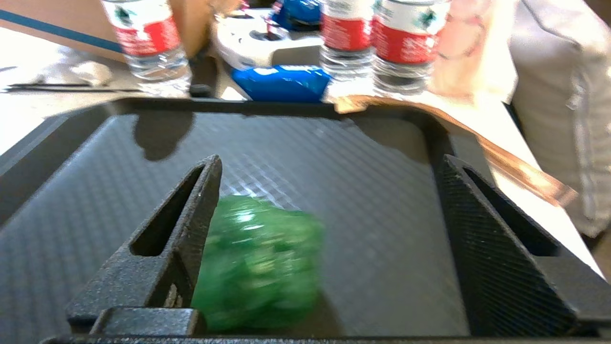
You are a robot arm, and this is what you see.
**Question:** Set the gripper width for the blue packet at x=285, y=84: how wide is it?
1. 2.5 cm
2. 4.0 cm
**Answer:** 2. 4.0 cm

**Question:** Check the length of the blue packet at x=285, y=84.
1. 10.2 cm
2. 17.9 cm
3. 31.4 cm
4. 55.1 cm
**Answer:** 1. 10.2 cm

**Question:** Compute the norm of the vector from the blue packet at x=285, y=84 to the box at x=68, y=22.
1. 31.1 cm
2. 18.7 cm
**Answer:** 1. 31.1 cm

